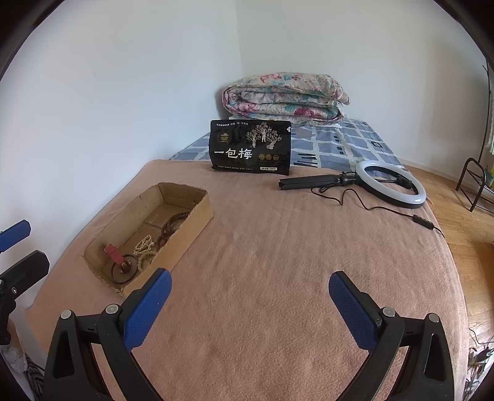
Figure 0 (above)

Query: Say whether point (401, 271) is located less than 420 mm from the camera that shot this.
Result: yes
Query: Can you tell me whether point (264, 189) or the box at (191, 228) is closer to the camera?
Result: the box at (191, 228)
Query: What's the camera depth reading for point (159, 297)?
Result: 89 mm
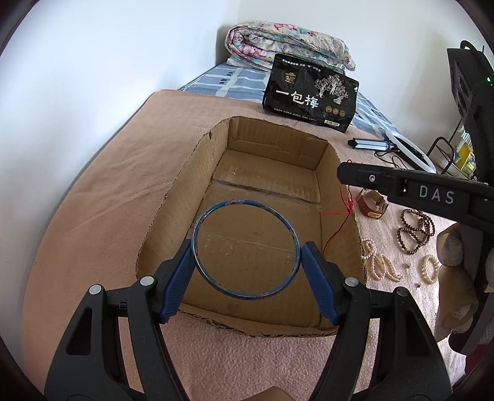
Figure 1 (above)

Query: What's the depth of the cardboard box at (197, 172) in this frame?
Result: 213 mm
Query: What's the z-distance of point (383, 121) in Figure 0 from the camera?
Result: 1133 mm
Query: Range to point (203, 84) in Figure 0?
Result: 867 mm
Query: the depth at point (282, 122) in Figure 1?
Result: 419 mm
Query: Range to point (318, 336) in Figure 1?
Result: 95 mm
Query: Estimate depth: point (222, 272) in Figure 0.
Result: 301 mm
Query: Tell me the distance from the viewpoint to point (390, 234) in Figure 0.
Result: 321 mm
